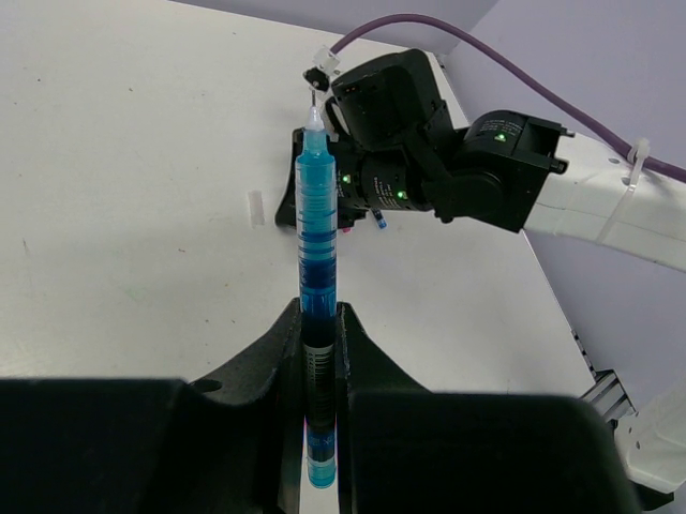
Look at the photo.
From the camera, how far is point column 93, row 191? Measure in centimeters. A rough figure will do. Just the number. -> 40
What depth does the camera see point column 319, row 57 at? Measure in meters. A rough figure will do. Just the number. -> 0.40
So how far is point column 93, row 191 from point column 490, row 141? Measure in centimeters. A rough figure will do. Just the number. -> 35
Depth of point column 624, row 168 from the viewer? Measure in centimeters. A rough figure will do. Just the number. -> 28
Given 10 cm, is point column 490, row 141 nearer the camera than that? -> no
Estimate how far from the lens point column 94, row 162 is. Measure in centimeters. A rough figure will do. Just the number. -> 41
